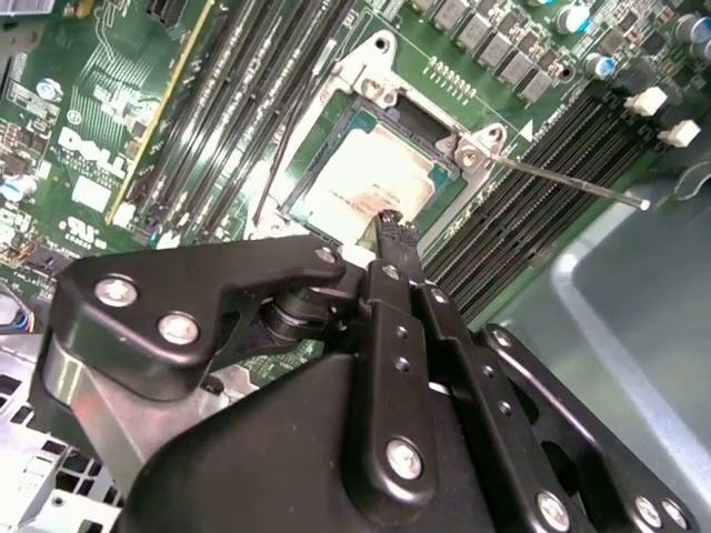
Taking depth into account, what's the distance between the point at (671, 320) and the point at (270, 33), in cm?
17 cm

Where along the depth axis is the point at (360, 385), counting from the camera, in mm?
79 mm

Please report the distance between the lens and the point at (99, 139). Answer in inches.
7 in

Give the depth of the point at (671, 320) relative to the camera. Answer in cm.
15 cm

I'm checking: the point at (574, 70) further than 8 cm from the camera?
Yep

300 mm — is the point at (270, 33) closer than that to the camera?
Yep

